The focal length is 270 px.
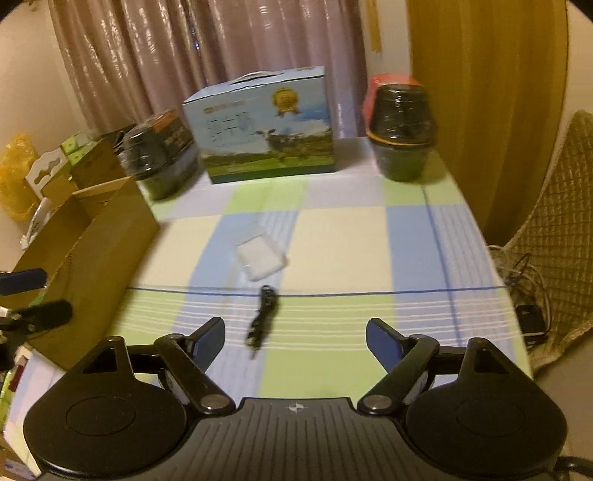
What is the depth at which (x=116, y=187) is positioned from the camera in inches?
17.04

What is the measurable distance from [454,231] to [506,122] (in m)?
0.47

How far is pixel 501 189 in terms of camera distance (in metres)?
0.66

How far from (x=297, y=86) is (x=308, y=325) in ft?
1.25

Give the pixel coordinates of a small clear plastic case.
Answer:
[261,259]

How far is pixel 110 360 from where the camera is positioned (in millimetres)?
71

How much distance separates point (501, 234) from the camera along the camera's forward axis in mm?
776

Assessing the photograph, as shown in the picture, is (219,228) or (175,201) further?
(175,201)

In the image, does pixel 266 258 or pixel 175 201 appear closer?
pixel 266 258

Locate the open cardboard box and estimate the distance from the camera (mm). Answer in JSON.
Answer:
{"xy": [92, 241], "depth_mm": 334}

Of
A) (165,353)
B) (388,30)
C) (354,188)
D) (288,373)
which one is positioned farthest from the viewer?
(388,30)

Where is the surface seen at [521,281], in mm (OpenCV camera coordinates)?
(632, 69, 583)

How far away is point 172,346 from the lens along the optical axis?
8.6cm

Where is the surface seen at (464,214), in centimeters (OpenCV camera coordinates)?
(27.9, -6.9, 39.5)

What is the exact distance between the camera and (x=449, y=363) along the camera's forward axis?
81 mm

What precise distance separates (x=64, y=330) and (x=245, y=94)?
47.6 centimetres

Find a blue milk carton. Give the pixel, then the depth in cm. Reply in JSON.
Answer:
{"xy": [262, 129], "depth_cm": 47.7}

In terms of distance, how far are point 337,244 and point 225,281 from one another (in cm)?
17.1

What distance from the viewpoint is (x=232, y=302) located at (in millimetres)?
363

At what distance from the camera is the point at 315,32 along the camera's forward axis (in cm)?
100.3
